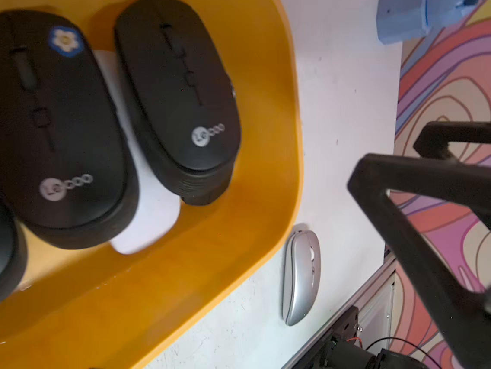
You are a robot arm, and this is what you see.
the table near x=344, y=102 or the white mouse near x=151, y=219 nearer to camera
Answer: The white mouse
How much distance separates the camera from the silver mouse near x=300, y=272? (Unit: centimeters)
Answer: 32.2 centimeters
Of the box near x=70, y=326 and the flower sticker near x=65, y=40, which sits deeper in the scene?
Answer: The box
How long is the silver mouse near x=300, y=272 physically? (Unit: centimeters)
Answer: 11.0 centimeters
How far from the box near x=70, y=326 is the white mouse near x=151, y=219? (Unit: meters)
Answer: 0.075 meters
